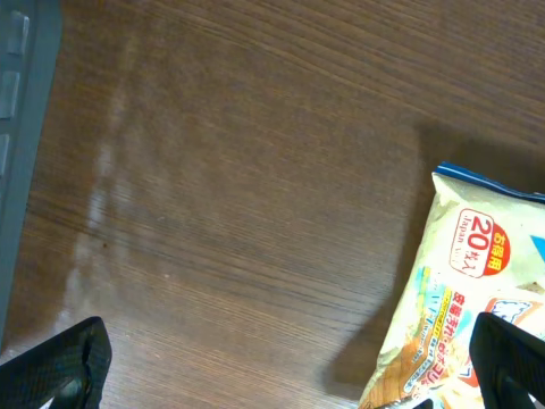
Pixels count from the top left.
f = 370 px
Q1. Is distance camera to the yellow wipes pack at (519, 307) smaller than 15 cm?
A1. No

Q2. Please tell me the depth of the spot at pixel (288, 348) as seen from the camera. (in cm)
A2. 28.9 cm

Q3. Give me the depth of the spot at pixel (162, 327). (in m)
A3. 0.298 m

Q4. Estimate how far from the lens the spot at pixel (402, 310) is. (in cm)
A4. 25.7 cm

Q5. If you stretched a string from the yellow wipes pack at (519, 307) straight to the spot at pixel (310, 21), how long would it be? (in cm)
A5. 22.3 cm

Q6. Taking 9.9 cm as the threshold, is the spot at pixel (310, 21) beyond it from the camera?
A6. Yes

